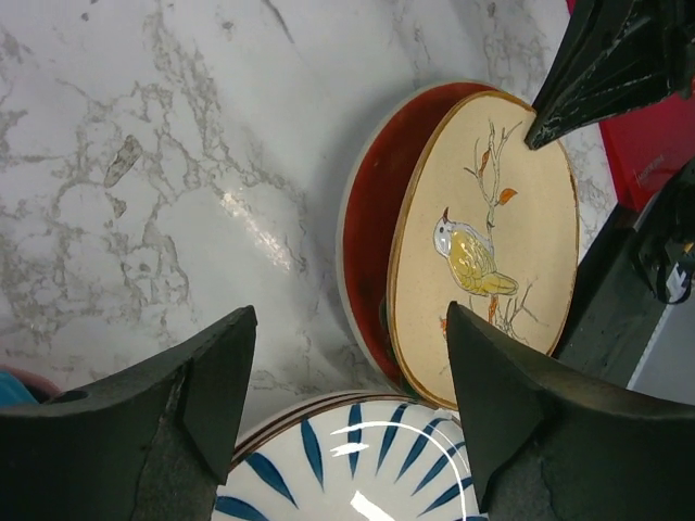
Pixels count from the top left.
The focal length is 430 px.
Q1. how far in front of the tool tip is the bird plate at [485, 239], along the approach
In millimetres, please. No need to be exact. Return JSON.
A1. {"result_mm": 109}

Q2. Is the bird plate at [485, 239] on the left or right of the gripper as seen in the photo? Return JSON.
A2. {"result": "right"}

